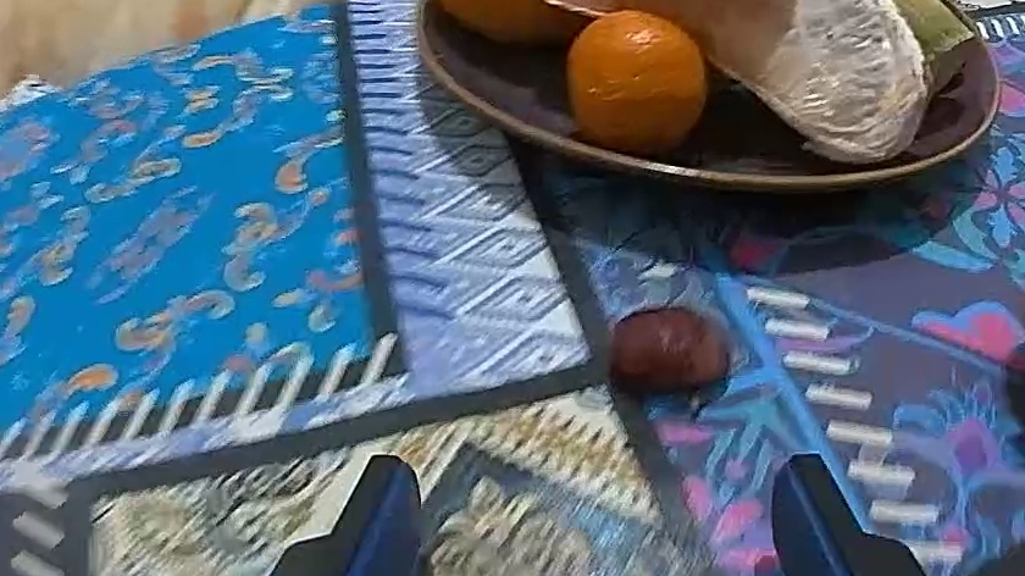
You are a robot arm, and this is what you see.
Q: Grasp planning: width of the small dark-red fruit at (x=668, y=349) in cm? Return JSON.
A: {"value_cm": 2.6}
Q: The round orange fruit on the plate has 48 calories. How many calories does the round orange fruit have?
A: 48 calories
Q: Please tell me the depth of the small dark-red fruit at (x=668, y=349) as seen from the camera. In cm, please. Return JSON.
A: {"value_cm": 15.3}
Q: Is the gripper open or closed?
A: Open
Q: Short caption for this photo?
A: Gripper over a patterned tablecloth with fruit
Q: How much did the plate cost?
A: Can't tell from the photo
